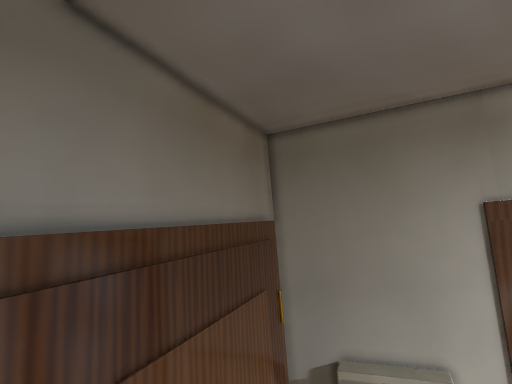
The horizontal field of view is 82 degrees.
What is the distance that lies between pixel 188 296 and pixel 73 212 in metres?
0.250

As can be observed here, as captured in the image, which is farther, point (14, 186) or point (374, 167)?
point (374, 167)

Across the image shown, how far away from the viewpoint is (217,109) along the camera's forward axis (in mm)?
825

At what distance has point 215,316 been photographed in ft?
2.033

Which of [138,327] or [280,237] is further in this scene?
[280,237]

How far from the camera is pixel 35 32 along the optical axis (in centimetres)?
39.0

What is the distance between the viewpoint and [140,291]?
0.445 meters

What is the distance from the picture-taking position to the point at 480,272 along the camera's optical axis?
0.870m

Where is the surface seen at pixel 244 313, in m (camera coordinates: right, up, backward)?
(-0.028, -0.296, -0.721)

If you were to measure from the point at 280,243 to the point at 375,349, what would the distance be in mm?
463

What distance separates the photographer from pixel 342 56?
650 mm

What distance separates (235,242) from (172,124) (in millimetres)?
330

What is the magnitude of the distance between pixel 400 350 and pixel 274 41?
970mm

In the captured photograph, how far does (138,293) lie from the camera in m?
0.442

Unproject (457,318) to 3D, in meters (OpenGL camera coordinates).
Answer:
(0.602, -0.378, -0.884)

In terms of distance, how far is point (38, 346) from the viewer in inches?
12.28

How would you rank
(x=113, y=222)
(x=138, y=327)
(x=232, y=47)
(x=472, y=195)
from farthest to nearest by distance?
1. (x=472, y=195)
2. (x=232, y=47)
3. (x=113, y=222)
4. (x=138, y=327)

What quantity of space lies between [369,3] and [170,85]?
41.2 cm

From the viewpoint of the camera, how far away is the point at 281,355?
92.7 centimetres

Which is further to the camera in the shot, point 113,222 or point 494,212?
point 494,212

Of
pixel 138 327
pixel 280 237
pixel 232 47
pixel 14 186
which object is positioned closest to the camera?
pixel 14 186

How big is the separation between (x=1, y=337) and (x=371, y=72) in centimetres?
82.1

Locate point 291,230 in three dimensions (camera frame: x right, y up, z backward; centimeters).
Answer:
(13.3, -14.4, -110.7)
